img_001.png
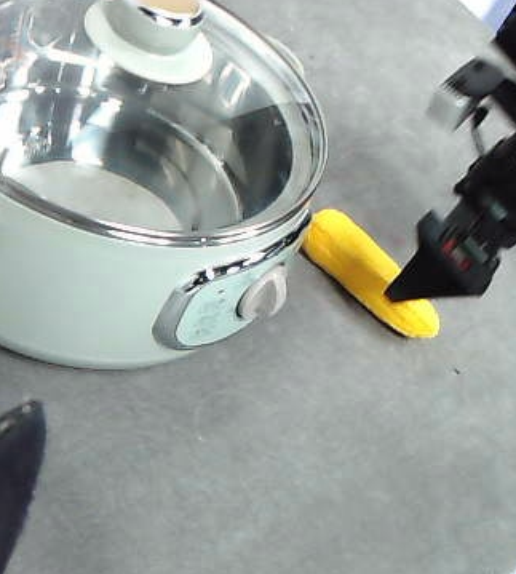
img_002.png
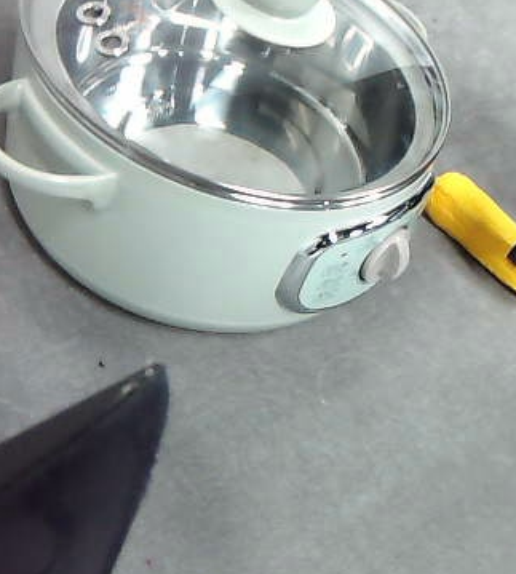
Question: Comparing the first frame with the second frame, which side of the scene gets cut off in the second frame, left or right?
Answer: Right

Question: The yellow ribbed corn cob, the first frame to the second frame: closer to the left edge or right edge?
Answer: Right edge

